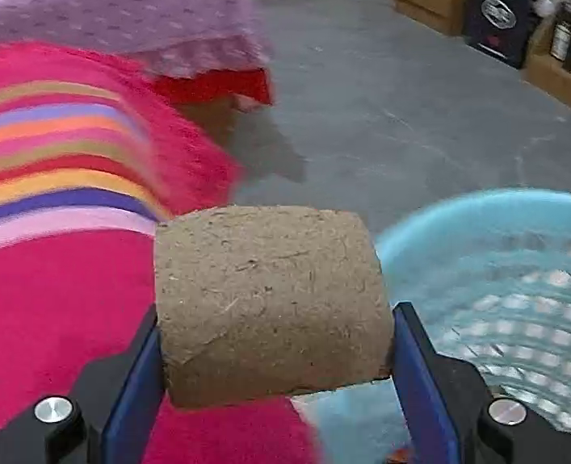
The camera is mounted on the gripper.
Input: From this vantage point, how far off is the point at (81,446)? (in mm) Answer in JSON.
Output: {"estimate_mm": 71}
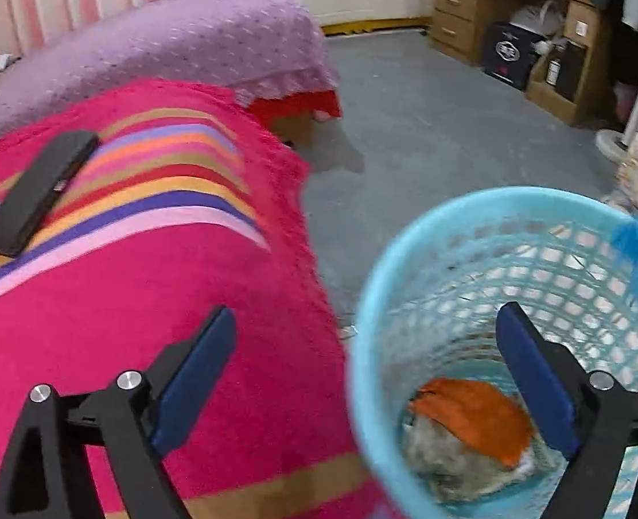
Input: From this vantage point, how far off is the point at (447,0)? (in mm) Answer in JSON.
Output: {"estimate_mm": 1541}
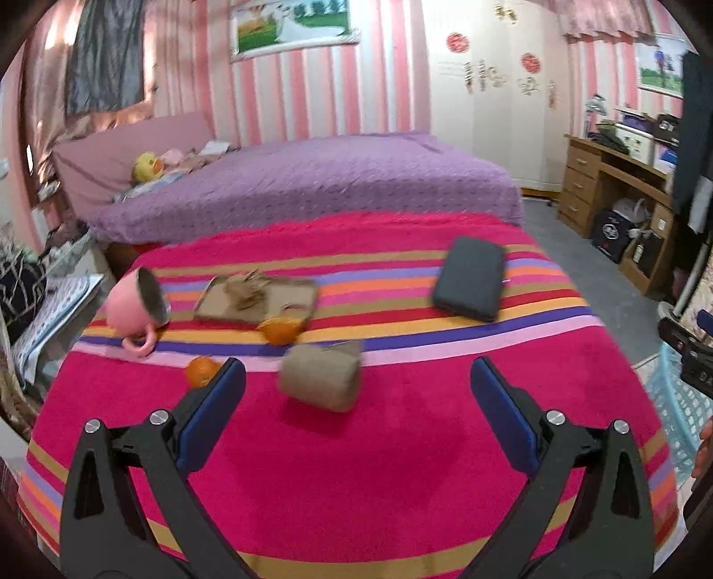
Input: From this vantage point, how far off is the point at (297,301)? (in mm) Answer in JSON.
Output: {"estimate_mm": 311}
